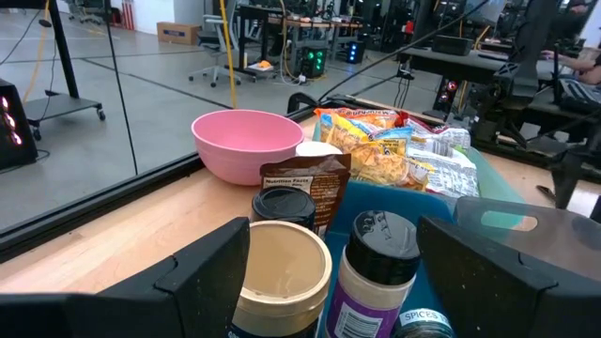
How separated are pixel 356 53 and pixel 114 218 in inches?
230.01

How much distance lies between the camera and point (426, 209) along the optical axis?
12.77 inches

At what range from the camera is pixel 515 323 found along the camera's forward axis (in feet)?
0.207

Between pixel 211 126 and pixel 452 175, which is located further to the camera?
pixel 211 126

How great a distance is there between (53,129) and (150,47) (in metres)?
3.799

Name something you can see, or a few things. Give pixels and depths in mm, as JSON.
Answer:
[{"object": "packets", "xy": [394, 149], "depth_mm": 364}]

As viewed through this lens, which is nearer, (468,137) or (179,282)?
(179,282)

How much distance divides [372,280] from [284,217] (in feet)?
0.218

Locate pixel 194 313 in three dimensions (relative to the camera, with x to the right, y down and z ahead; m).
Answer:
(-0.024, 0.031, 0.066)

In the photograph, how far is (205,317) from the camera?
0.071 metres

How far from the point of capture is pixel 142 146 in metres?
2.369

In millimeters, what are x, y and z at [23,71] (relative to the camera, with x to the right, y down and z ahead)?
(-3007, -1086, 3248)

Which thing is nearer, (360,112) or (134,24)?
(360,112)

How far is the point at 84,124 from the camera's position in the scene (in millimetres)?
2596

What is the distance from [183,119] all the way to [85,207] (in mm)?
2861

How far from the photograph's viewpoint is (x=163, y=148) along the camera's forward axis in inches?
94.00

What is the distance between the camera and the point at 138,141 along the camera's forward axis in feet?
8.012

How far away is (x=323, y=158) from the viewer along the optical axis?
249 millimetres
